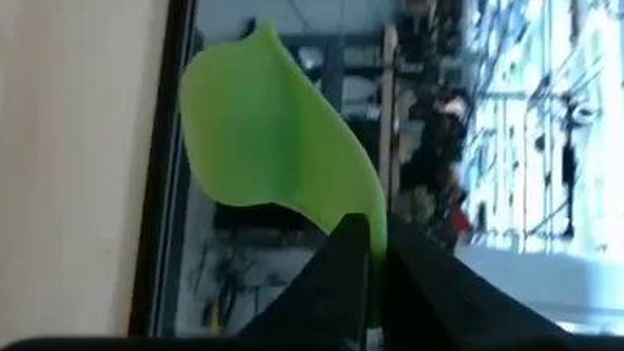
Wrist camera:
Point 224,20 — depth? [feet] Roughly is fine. 8 feet
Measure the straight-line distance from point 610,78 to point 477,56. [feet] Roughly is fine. 4 feet
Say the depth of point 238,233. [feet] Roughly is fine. 8 feet
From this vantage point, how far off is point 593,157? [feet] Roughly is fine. 12 feet
